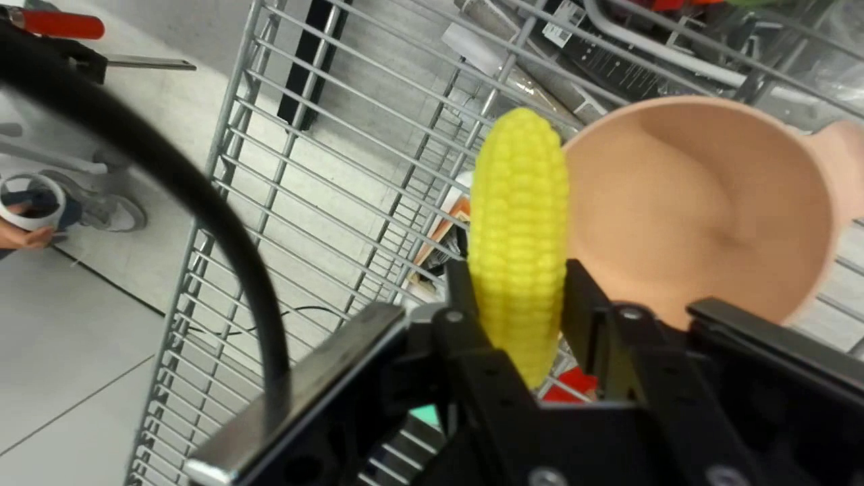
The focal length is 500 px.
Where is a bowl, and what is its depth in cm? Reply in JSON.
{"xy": [667, 209], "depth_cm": 25.5}
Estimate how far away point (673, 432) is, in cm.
7.8
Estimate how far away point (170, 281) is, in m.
1.39
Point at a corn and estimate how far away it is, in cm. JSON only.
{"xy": [518, 202], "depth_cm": 14.6}
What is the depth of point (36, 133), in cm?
133.5
